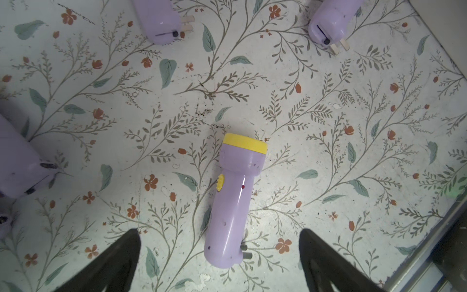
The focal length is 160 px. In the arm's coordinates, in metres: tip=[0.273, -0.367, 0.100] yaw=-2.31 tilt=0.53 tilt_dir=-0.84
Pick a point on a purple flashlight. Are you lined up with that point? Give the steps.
Purple flashlight: at (233, 199)
Spot straight below the gripper: (219, 204)
Error right in the picture ~ 0.014 m
Error up in the picture ~ 0.004 m
Picture right, in the arm's axes = (cos(yaw), sin(yaw)) = (cos(-2.31), sin(-2.31)) = (-0.674, -0.739)
Picture up, in the arm's axes = (-sin(yaw), cos(yaw)) = (0.739, -0.674)
Move = error right * picture right + error up * picture up = 0.014 * (-0.674, -0.739) + 0.004 * (0.739, -0.674) = (-0.006, -0.013) m
Goal = tip + move = (0.273, -0.367) + (-0.006, -0.013) = (0.267, -0.380) m
Distance to move = sqrt((-0.006)**2 + (-0.013)**2) = 0.014 m
Lined up (within 0.02 m)? 0.014 < 0.02, so yes
